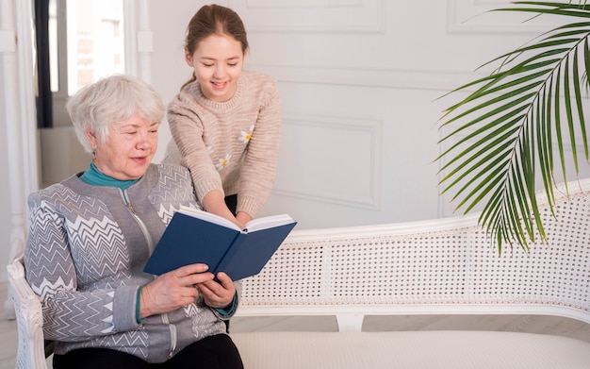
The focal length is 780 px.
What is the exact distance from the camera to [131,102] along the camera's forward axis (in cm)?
181

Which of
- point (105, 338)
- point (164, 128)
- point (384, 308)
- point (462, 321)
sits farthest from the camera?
point (164, 128)

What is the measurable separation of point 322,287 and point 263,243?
476 mm

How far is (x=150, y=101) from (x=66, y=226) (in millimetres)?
345

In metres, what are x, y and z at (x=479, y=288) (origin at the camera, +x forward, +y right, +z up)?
(2.12, 0.50, -0.28)

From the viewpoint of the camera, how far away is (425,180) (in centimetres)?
349

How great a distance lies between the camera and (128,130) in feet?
5.94

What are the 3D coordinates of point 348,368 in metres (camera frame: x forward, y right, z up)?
(1.86, 0.13, -0.44)

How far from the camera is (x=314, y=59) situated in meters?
3.84

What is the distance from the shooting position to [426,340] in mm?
2023

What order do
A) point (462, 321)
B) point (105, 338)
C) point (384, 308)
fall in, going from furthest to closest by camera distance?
point (462, 321) > point (384, 308) > point (105, 338)

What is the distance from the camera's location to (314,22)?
383 centimetres

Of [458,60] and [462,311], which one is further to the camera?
[458,60]

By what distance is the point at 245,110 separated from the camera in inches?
88.7

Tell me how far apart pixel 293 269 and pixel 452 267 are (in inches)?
16.9

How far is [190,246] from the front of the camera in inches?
63.7

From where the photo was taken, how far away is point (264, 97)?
230 centimetres

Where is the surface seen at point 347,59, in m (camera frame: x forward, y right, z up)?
(3.70, 0.25, 0.59)

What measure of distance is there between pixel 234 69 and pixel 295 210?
6.54ft

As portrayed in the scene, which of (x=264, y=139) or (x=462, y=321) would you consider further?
(x=462, y=321)

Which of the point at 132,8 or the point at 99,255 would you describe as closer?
the point at 99,255

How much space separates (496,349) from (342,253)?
46 centimetres

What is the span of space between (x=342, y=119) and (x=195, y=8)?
3.53 feet
